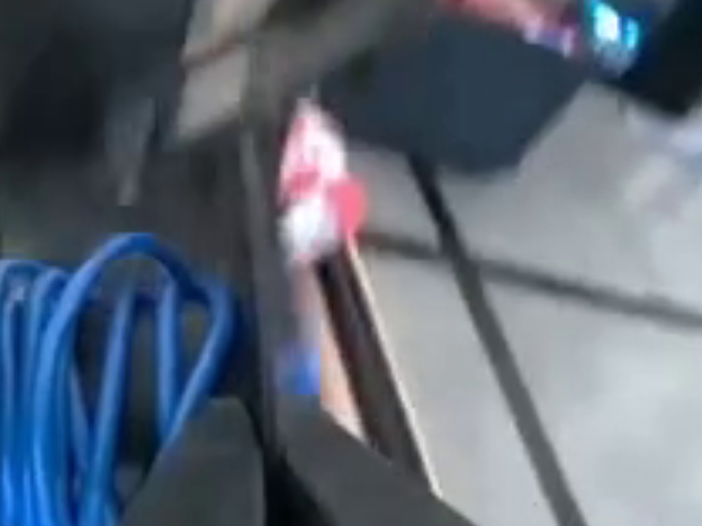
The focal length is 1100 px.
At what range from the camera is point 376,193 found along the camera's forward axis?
2.506m

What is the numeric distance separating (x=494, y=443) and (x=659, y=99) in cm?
188.9

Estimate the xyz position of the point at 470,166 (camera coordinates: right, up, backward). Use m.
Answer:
(0.282, 0.240, -2.785)

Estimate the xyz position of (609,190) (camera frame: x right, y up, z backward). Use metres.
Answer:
(0.683, 0.198, -3.121)

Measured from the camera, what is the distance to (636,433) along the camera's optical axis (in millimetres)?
2383

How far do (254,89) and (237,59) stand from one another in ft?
0.034

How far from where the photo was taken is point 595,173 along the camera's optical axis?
3.150 m

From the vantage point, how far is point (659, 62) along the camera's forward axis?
359.4cm

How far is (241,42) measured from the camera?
26.0 cm

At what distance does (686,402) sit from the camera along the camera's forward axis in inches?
101.08

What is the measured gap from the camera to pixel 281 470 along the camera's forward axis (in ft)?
0.286

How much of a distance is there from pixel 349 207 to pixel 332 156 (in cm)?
3.8

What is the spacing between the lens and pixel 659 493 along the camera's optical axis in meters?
2.287

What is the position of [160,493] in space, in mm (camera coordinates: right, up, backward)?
(-14, -17, -79)

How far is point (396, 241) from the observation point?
243.0cm
